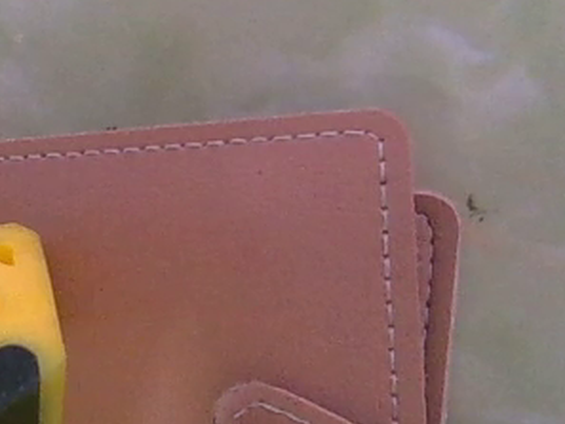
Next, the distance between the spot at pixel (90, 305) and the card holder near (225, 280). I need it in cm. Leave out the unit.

2.0

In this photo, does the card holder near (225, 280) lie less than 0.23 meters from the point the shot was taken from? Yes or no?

yes

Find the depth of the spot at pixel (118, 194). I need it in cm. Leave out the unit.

9.9

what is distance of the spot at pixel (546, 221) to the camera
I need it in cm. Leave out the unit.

10.0

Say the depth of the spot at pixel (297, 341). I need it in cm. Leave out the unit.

9.6

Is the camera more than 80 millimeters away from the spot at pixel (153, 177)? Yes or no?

yes

